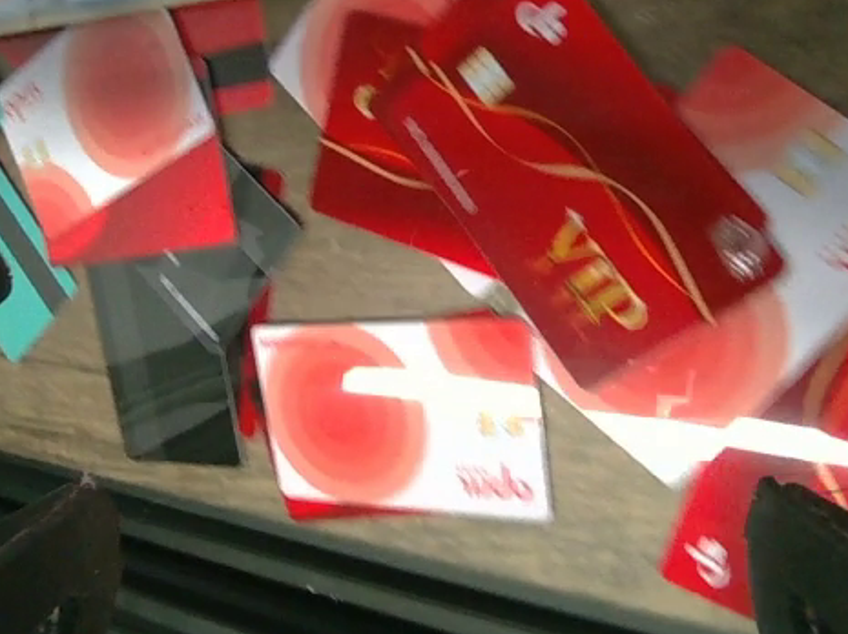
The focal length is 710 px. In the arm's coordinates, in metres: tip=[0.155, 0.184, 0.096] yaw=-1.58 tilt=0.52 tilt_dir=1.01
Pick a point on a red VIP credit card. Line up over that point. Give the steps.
Red VIP credit card: at (619, 234)
Spot straight below the gripper: (586, 361)
Offset right in the picture ≈ 0.007 m
Offset up in the picture ≈ 0.031 m
Picture right, in the arm's axes = (cos(yaw), sin(yaw)) = (cos(-1.58), sin(-1.58)) = (-0.009, -1.000)
Picture up, in the arm's axes = (-sin(yaw), cos(yaw)) = (1.000, -0.009)
Move = offset right × picture right + offset up × picture up = 0.007 × (-0.009, -1.000) + 0.031 × (1.000, -0.009) = (0.031, -0.007) m
New position = tip + move = (0.155, 0.184) + (0.031, -0.007) = (0.186, 0.177) m
Distance to move = √(0.031² + (-0.007)²) = 0.032 m
Lined up before moving (within 0.02 m)? 0.032 ≥ 0.02, so no
